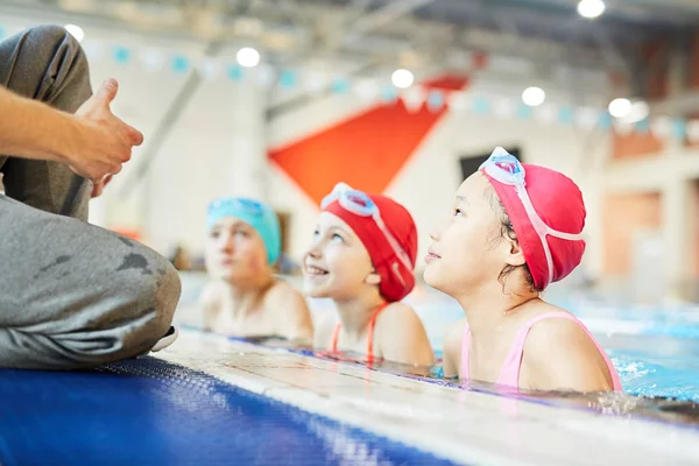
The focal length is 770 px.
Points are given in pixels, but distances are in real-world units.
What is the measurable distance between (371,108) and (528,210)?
14.0 meters

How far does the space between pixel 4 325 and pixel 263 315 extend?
2.54 metres

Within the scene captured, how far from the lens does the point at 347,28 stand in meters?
12.9

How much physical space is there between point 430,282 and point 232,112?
1427cm

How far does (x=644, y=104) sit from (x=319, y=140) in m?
6.74

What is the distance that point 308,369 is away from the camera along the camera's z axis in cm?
196

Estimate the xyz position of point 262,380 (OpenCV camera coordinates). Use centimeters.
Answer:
(-19, 32, 167)

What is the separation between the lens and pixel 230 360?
214 cm

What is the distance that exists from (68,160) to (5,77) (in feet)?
1.55

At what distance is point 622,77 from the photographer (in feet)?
54.8

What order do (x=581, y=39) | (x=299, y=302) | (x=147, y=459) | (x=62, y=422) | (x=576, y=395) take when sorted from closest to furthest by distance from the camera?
(x=147, y=459) → (x=62, y=422) → (x=576, y=395) → (x=299, y=302) → (x=581, y=39)

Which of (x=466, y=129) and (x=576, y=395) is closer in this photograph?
(x=576, y=395)

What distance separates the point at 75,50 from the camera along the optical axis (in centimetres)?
218

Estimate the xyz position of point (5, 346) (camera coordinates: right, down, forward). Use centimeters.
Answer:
(-78, 26, 176)

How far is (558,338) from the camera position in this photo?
205cm

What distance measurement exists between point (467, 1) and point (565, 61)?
297 centimetres

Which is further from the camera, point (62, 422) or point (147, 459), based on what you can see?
point (62, 422)

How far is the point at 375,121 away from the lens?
52.6 ft

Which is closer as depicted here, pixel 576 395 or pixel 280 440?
pixel 280 440

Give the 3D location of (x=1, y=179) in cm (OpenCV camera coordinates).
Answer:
(-96, -15, 214)

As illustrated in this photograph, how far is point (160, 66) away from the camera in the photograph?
599 inches

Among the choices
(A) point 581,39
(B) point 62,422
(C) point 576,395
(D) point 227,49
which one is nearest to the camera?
(B) point 62,422

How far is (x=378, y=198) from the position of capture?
352 cm
